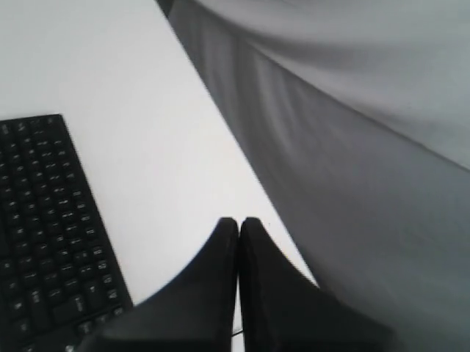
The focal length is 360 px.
Question: Which way is the keyboard at 48,235 from the gripper, left or right?
Answer: To center on the keyboard at 48,235, the arm must translate left.

Question: Forward gap along the tool axis between gripper tips and the keyboard at 48,235?
Answer: The remaining forward travel before the fingers are even with the keyboard at 48,235 is 29.0 centimetres.

